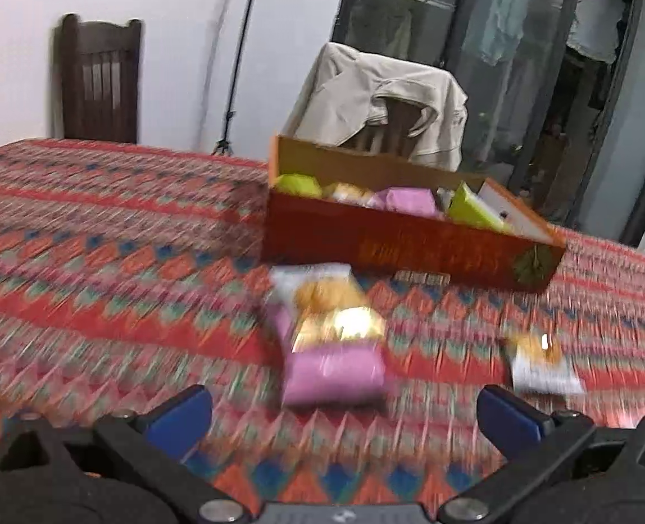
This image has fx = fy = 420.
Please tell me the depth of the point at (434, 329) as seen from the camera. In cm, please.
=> 34.0
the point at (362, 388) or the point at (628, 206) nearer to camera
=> point at (362, 388)
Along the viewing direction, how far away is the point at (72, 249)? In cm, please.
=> 33.2
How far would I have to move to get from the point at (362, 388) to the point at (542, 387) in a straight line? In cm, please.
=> 14.8
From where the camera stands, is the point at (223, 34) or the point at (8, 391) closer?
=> point at (8, 391)
